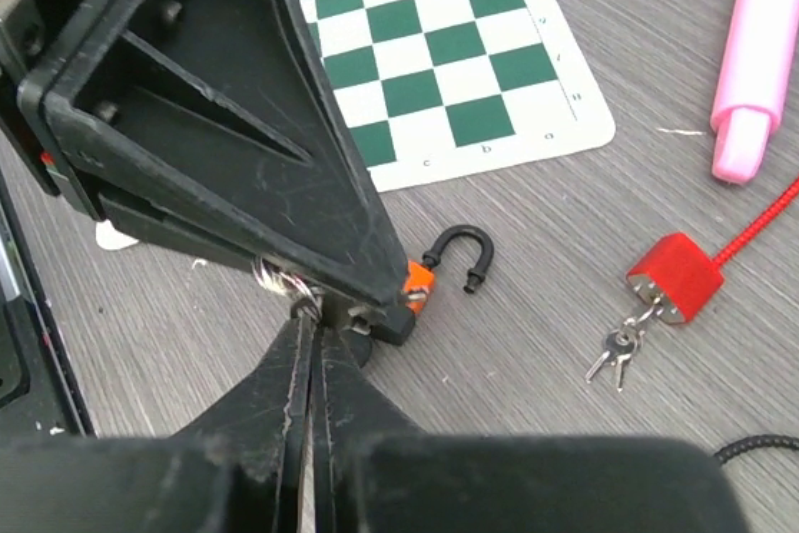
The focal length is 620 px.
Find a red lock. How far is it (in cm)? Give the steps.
Location: (675, 275)
Edges: (649, 251), (703, 306)
Size in the image = sqrt((703 - 649)**2 + (306 - 251)**2) = 77 px
Real size ~ 3.5 cm
Distance = focal length * real size / size in the image = 620 * 3.5 / 77 = 28.2 cm
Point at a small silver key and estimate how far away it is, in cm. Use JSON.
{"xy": [620, 343], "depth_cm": 30.2}
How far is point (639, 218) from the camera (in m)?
0.335
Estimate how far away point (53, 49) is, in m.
0.124
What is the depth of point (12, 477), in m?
0.033
